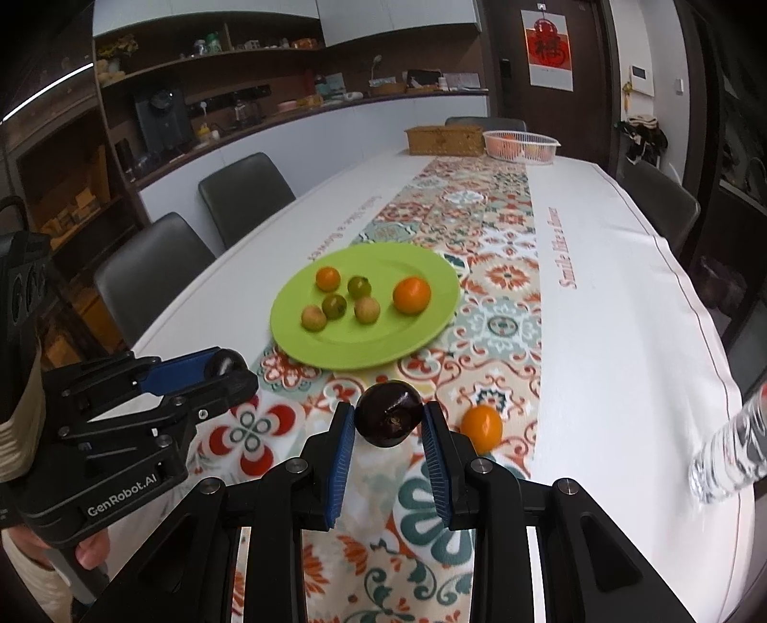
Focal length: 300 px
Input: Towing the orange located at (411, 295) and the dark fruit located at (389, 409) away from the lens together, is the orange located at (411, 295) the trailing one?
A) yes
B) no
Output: B)
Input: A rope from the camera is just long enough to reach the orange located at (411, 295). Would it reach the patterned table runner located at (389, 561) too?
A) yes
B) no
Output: A)
